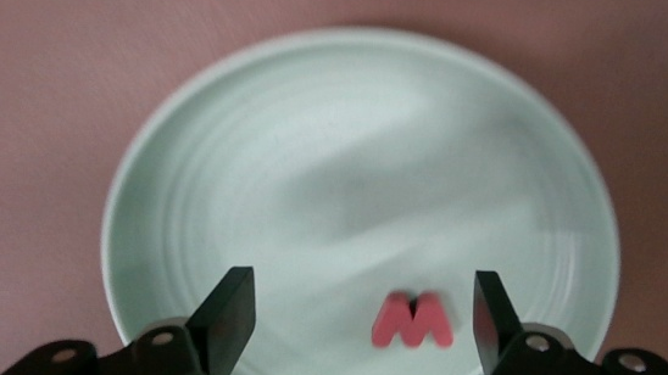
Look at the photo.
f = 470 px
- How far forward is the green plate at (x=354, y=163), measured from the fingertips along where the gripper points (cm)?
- Looks like 3.3 centimeters.
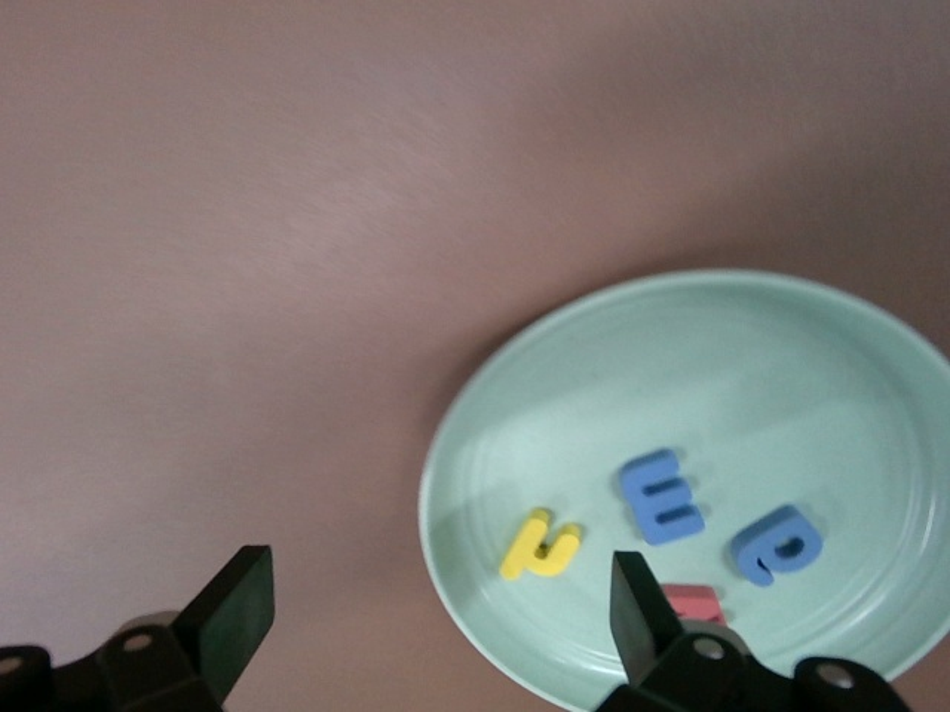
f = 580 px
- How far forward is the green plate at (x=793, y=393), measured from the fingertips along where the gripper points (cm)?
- Looks like 4.8 centimeters.
